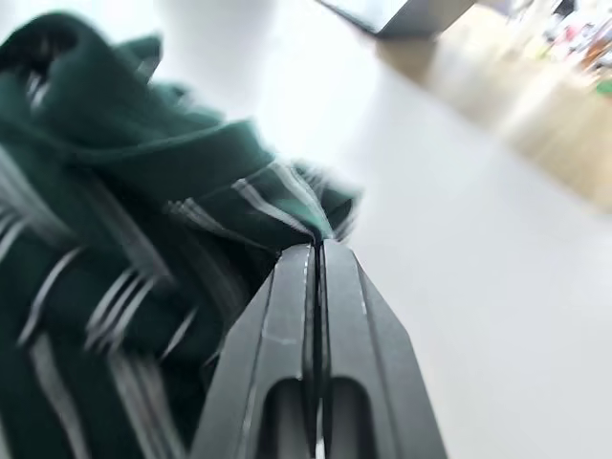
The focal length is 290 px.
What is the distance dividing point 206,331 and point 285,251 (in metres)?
0.04

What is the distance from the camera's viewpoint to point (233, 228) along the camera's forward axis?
0.307 ft

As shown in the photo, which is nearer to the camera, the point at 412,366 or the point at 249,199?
the point at 412,366

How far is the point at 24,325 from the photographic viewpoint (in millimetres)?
74

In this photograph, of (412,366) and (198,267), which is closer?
(412,366)

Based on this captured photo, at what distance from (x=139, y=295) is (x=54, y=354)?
0.077 ft

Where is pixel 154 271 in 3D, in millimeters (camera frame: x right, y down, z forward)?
(-48, 9, 90)

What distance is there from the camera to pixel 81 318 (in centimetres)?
7.7

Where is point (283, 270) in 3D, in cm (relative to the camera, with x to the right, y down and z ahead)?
(-0.6, 0.7, 6.9)

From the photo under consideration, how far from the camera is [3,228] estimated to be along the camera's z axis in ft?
0.28

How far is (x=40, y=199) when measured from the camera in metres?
0.09

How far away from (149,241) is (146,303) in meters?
0.02

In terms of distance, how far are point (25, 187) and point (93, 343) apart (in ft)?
0.19

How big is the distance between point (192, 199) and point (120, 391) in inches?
2.24

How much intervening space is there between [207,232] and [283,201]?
0.03 m

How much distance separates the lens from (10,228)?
8.5 centimetres

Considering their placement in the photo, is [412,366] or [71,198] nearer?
[412,366]

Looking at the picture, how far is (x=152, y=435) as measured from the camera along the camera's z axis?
0.248 feet

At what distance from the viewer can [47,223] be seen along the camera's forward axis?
84 mm

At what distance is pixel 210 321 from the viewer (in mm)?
91

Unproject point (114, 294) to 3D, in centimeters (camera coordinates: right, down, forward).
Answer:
(-5.5, 1.5, 8.2)
